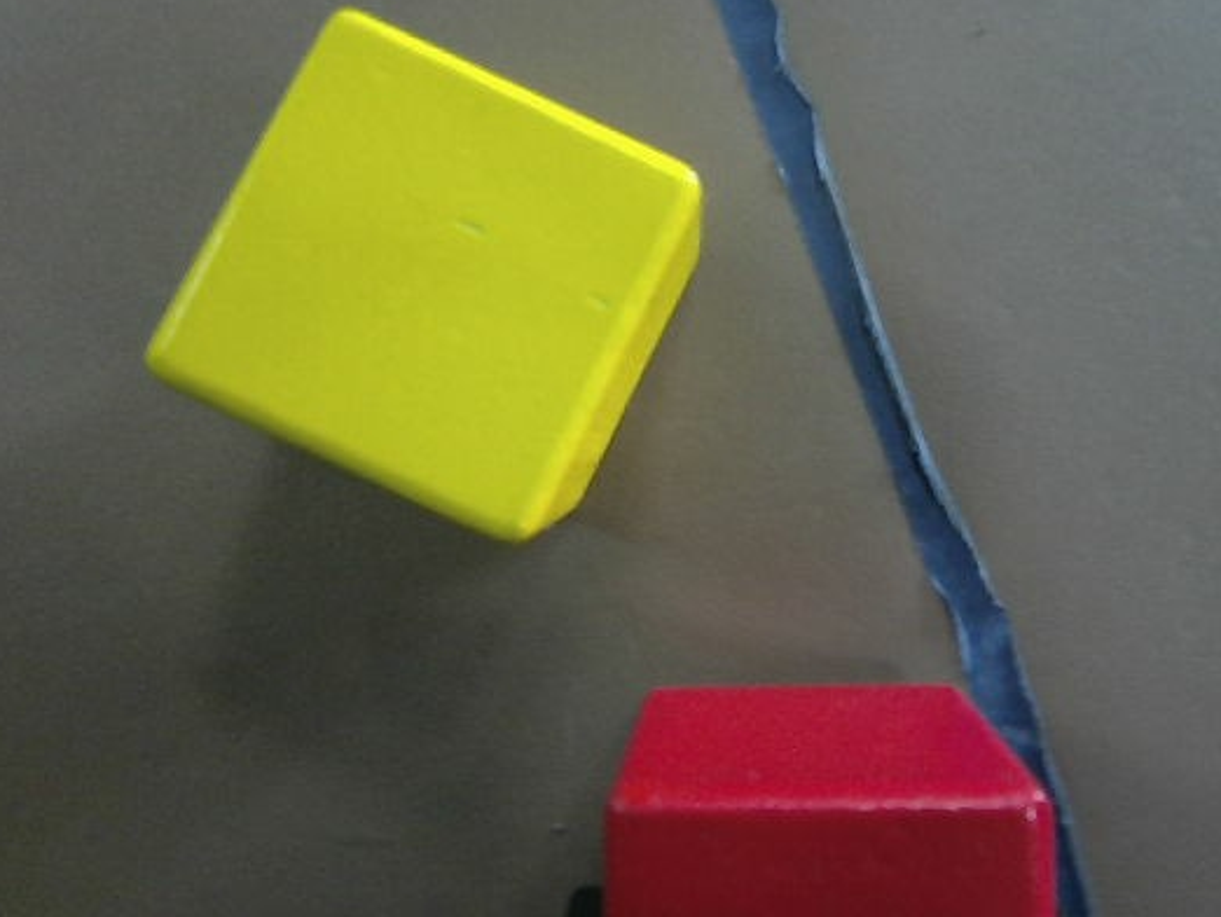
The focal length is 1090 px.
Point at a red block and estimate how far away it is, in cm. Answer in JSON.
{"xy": [766, 801], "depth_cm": 12.0}
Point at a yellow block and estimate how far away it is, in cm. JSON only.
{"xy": [433, 286], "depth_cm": 12.7}
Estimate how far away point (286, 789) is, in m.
0.17
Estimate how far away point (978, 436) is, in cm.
17.9
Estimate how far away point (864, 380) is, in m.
0.18
